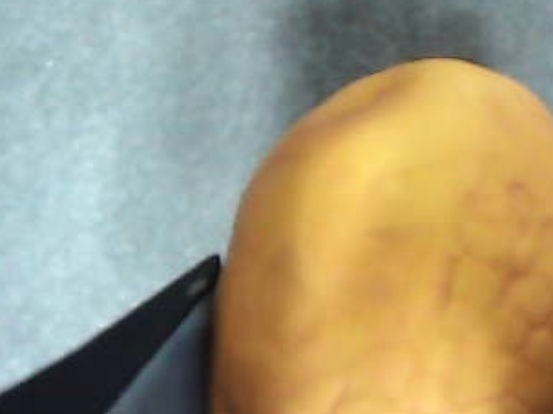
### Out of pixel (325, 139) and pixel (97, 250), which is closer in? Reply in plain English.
pixel (325, 139)

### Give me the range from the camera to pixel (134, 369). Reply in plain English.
Approximately 3.9 inches.

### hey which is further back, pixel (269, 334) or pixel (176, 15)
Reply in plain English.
Pixel (176, 15) is further away.

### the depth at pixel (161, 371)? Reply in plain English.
Approximately 4.0 inches.

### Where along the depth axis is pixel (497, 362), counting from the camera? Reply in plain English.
Pixel (497, 362) sits about 3.7 inches away.

